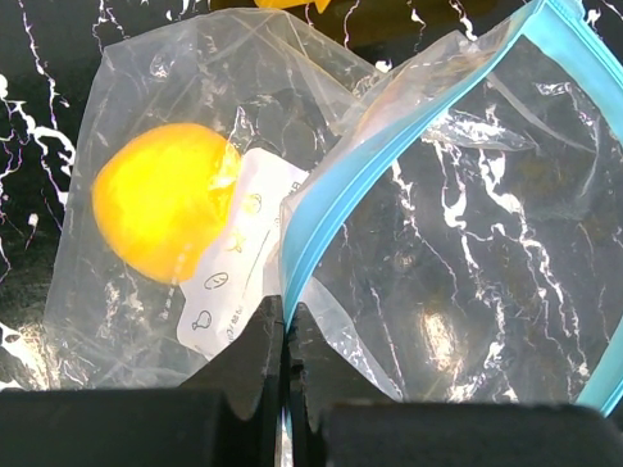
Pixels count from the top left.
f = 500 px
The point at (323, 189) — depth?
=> That's 126 mm.
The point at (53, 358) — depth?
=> That's 269 mm.
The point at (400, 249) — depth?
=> That's 297 mm.
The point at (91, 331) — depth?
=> That's 269 mm.
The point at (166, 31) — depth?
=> That's 297 mm.
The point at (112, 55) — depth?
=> That's 288 mm.
